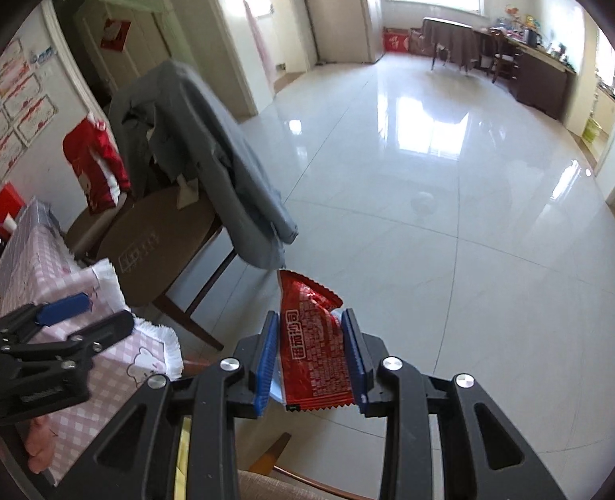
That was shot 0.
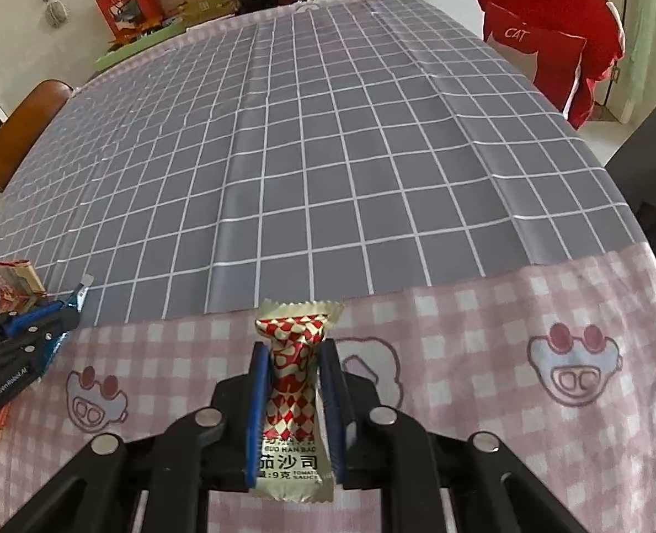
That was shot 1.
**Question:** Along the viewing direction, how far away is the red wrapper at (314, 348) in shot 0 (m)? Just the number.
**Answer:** 0.107

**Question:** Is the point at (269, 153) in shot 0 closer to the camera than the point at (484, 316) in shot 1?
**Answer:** Nope

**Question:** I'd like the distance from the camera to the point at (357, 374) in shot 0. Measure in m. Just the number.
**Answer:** 0.076

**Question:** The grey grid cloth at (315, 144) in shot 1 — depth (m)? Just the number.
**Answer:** 0.268

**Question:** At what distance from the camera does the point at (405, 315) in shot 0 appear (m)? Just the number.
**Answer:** 0.756

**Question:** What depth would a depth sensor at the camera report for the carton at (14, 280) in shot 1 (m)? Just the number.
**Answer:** 0.215

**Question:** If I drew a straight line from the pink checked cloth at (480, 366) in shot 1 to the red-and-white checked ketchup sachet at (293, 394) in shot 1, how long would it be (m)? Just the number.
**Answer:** 0.104

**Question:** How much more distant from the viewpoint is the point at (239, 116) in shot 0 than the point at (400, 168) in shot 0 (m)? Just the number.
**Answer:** 0.715

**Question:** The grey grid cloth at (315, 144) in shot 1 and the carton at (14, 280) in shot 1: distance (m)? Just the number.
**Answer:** 0.307

